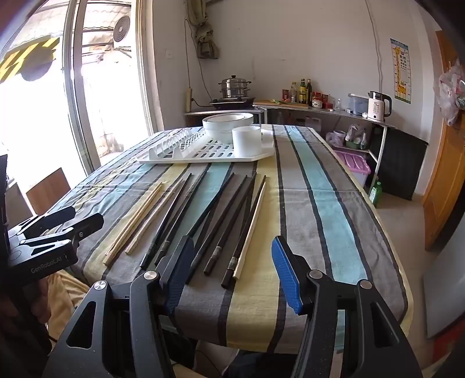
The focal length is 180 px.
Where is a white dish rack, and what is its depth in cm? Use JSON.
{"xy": [188, 146], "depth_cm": 46.0}
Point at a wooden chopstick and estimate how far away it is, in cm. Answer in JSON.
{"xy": [163, 202], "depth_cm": 28.0}
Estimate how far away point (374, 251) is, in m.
0.16
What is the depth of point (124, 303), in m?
0.06
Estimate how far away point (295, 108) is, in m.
1.12
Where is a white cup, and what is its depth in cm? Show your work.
Position in the image: (246, 137)
Edges: (233, 143), (261, 140)
Size in pixels = sqrt((261 - 233)^2 + (143 - 140)^2) = 28 px
Real size: about 6.2 cm
Depth = focal length * real size / size in pixels = 180 * 6.2 / 28 = 39.9 cm
